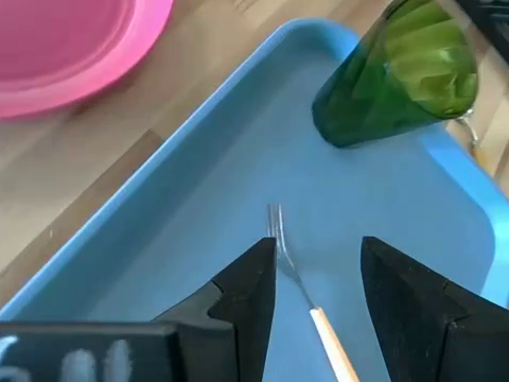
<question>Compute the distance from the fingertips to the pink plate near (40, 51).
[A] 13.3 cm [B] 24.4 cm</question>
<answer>B</answer>
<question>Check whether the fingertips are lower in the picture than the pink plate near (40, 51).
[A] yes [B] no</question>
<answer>A</answer>
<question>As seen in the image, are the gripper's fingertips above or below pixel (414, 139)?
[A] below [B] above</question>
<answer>A</answer>
